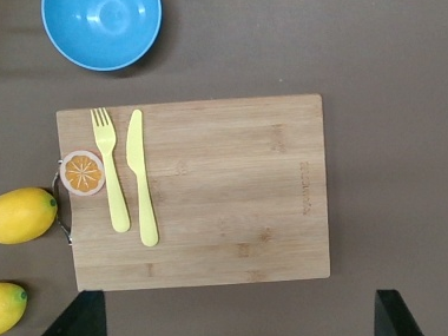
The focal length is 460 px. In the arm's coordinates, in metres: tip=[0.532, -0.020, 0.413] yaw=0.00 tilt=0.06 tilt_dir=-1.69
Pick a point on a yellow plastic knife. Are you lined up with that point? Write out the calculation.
Yellow plastic knife: pixel (133, 149)
Going straight down, the gripper lands at: (264, 129)
Offset right in the image: about -0.161 m
Offset up in the image: about -0.019 m
Image right, in the arm's axes = (cos(yaw), sin(yaw)) = (cos(0.00), sin(0.00)) = (1.000, 0.000)
Image up, in the arm's axes = (-sin(yaw), cos(yaw)) = (0.000, 1.000)
Move = offset right * image right + offset up * image up = -0.161 * (1.000, 0.000) + (-0.019) * (0.000, 1.000) = (-0.161, -0.019) m
New position = tip + move = (0.532, -0.020) + (-0.161, -0.019) = (0.371, -0.039) m
Length of the move = sqrt((-0.161)^2 + (-0.019)^2) = 0.162 m
Lined up (within 0.02 m)? 0.162 >= 0.02, so no
